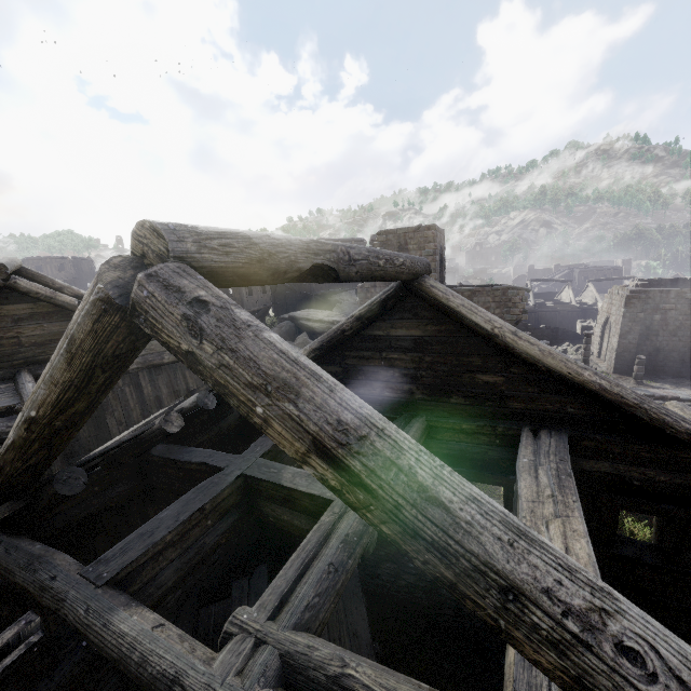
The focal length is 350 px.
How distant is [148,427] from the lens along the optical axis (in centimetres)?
448

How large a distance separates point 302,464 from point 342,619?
21.9 ft

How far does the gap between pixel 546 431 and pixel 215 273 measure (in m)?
5.32

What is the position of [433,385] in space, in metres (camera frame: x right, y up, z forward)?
(1.59, -0.73, 6.25)

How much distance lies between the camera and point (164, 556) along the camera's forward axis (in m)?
4.00

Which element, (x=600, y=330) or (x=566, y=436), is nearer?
(x=566, y=436)

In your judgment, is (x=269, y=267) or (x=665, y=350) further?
(x=665, y=350)

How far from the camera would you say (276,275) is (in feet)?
9.53

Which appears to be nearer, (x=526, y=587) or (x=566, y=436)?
(x=526, y=587)

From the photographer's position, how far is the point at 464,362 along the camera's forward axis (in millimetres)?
5934

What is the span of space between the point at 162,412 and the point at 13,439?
218 centimetres

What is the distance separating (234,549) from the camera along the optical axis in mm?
8766

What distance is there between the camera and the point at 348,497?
1.56 m

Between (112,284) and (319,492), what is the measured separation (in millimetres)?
3534

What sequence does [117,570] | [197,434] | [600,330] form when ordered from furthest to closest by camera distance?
[600,330] > [197,434] > [117,570]

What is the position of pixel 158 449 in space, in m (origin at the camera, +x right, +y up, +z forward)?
(-3.29, -1.83, 6.07)

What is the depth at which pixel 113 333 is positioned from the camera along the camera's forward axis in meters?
2.07

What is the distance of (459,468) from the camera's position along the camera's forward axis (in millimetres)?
6387

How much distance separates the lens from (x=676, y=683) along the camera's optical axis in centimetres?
121

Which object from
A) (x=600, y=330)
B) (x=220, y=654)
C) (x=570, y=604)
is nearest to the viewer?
(x=570, y=604)

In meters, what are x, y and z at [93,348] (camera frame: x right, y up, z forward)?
(-1.55, -0.02, 2.13)

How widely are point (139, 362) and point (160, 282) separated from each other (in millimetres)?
11087

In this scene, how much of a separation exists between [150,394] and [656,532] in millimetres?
14070
